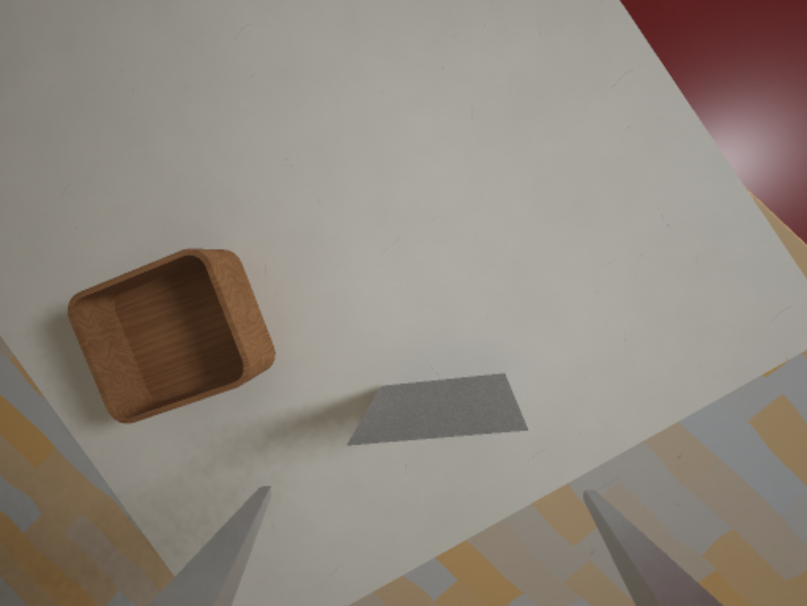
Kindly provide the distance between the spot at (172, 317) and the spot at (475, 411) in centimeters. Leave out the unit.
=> 21
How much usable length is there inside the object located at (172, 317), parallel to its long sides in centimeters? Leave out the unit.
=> 9
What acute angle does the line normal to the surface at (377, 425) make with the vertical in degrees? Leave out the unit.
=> 90
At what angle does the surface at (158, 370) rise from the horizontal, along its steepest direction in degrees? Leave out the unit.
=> 0
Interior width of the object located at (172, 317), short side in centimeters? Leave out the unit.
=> 8
